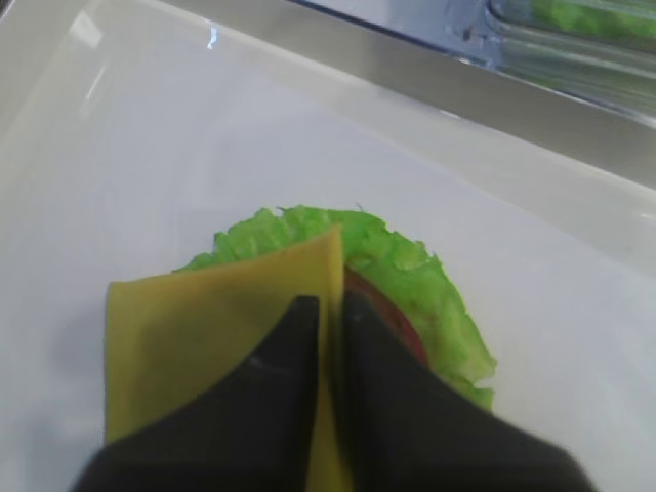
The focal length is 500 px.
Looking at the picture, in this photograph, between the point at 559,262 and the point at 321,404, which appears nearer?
the point at 321,404

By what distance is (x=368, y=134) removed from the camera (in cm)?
19.8

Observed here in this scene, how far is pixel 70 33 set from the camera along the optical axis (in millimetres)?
244

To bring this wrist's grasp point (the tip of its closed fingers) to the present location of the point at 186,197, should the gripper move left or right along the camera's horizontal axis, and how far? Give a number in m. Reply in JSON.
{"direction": "left", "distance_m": 0.060}

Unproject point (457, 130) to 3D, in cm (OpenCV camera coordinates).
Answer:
(4.8, -3.8, 19.0)

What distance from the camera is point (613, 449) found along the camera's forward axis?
0.154m

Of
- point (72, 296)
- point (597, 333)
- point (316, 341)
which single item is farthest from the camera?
point (72, 296)

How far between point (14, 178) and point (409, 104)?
0.183 meters

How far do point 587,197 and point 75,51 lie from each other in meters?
0.234

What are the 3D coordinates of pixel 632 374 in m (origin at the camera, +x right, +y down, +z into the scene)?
(0.094, 0.045, 0.158)

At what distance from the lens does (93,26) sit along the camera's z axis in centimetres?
24.3

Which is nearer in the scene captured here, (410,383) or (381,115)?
(410,383)

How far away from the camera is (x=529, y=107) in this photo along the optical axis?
6.70 inches

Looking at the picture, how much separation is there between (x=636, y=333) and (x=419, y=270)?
0.072 metres

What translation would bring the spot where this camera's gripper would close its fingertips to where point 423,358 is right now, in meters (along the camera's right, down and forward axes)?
(0.027, 0.011, 0.021)

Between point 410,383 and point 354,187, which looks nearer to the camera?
point 410,383

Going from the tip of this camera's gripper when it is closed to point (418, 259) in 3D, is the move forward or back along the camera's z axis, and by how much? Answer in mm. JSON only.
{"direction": "forward", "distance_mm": 36}

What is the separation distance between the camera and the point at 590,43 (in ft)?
0.468

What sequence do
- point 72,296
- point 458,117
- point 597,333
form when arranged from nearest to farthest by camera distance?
point 597,333, point 458,117, point 72,296

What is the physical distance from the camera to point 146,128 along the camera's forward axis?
223 millimetres

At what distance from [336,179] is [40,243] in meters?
0.135

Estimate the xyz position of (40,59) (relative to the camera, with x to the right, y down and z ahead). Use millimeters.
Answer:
(-138, -81, 240)

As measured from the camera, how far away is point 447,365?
0.485ft

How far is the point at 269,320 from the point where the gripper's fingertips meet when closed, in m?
0.021

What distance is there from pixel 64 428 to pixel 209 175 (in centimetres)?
11.6

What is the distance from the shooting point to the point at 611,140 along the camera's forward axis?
6.43 inches

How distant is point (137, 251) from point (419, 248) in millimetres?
120
